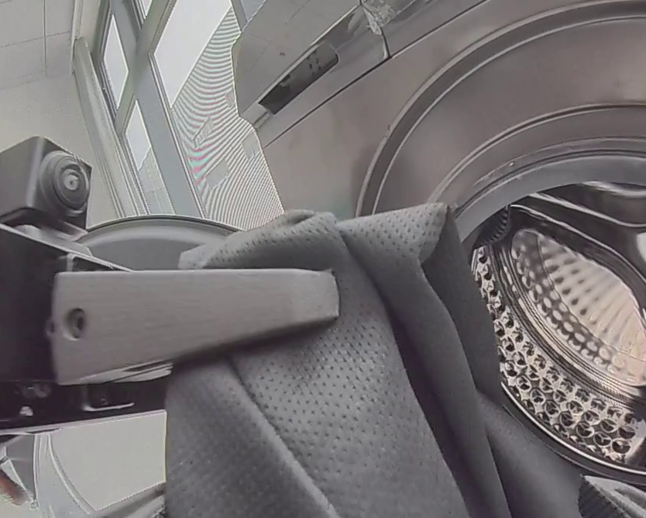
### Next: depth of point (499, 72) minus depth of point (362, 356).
Around 117 millimetres deeper.

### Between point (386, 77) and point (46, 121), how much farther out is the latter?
By about 3140 millimetres.

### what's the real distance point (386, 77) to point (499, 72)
That's roughly 83 millimetres.

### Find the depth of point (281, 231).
The camera is 97 millimetres from point (281, 231).

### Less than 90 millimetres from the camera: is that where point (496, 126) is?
no

